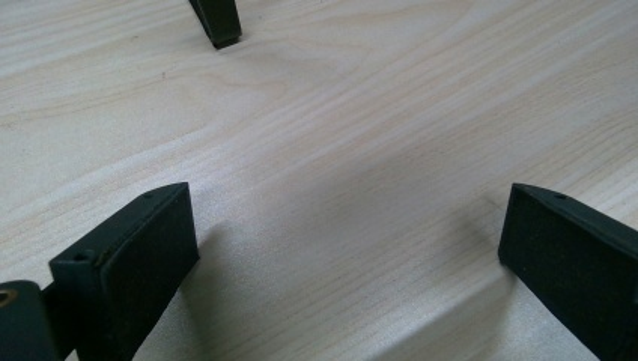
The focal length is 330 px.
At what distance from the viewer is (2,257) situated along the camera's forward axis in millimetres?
99

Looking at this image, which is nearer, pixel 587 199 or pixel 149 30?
pixel 587 199

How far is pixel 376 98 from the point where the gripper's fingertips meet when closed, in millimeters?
43

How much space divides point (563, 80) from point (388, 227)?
98 mm

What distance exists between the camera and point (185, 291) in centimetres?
9.5

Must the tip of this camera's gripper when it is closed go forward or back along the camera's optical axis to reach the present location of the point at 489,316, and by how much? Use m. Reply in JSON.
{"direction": "back", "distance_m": 0.022}

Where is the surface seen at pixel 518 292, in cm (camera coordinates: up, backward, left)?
(-3.3, -9.5, -5.8)

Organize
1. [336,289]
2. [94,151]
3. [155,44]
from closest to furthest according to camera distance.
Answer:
[336,289] < [94,151] < [155,44]

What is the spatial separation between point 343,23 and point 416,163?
2.91 inches

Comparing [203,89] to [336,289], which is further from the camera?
[203,89]

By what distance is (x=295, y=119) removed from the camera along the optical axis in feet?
0.40

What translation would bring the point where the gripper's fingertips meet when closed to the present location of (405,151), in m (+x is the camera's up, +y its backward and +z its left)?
(0.018, -0.002, -0.021)

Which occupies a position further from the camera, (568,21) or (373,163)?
(568,21)

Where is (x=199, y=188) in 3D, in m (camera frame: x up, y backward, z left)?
(-0.003, -0.109, 0.040)

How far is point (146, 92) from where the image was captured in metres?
0.13

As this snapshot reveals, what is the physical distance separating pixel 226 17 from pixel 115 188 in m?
0.08

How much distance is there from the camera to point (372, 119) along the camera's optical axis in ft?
0.40

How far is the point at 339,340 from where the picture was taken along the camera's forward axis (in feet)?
0.29

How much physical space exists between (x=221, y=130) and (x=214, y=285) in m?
0.06

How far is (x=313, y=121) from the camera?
12.1 centimetres

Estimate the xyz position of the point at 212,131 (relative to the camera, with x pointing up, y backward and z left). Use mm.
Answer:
(18, -119, 39)

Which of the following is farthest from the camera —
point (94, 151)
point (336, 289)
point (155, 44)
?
point (155, 44)

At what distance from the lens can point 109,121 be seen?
0.396 ft

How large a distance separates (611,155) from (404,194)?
0.08 meters

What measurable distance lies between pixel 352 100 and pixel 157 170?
0.07 m

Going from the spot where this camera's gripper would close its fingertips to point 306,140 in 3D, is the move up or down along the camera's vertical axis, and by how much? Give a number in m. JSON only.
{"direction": "up", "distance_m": 0.022}

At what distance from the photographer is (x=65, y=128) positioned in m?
0.12
